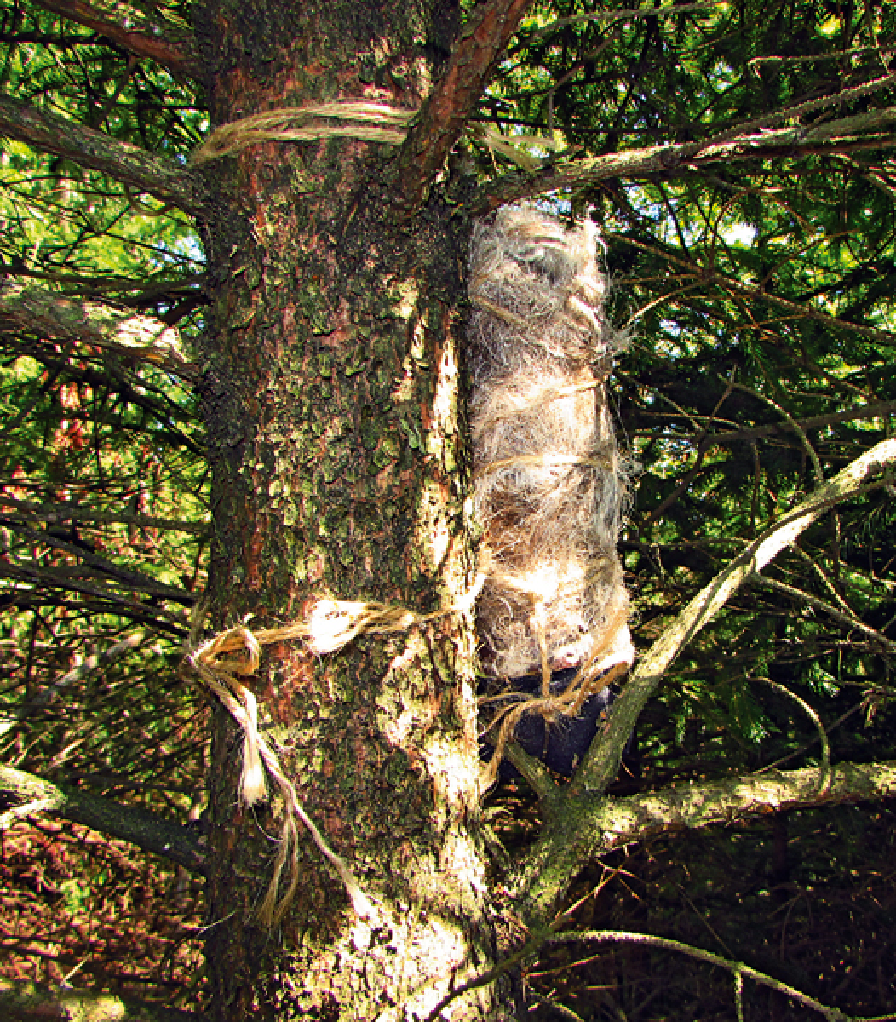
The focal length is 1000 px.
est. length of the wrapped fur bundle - 35cm.
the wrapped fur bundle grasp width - 10cm.
